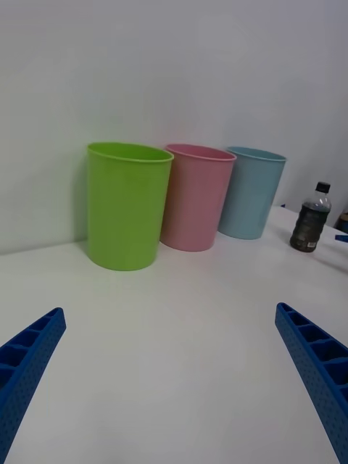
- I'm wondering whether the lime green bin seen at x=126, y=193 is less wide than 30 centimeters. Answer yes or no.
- yes
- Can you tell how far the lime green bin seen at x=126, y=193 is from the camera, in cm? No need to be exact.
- 47 centimeters
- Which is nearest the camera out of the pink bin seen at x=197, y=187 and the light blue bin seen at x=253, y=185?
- the pink bin
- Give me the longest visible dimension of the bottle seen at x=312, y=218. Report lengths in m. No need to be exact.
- 0.18 meters
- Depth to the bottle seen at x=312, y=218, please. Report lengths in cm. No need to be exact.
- 69 centimeters
